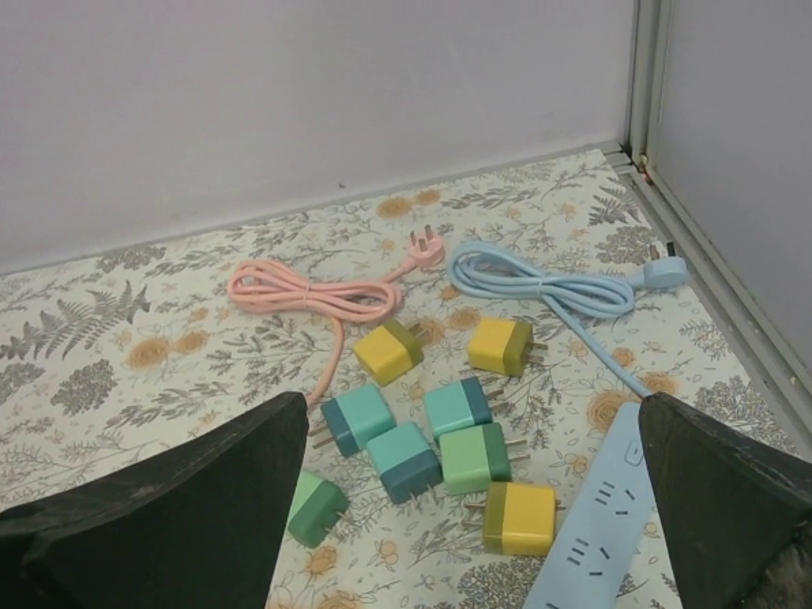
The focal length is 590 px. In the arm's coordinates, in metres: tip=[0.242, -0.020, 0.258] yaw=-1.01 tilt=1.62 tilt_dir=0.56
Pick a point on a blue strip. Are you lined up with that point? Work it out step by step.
Blue strip: at (590, 541)
Where the gripper would land if lowered straight down: below the picture
Offset right in the picture ≈ 0.039 m
Offset up in the picture ≈ 0.060 m
Picture right, in the arm's axes = (cos(yaw), sin(yaw)) = (cos(-1.01), sin(-1.01)) = (0.532, -0.847)
Picture up, in the arm's axes = (-sin(yaw), cos(yaw)) = (0.847, 0.532)
Move = offset right * picture right + offset up * picture up = 0.039 * (0.532, -0.847) + 0.060 * (0.847, 0.532) = (0.072, -0.001) m
New position = tip + move = (0.242, -0.020) + (0.072, -0.001) = (0.314, -0.021) m
Distance to move = sqrt(0.072^2 + (-0.001)^2) = 0.072 m
Lined up (within 0.02 m)? 0.072 >= 0.02, so no
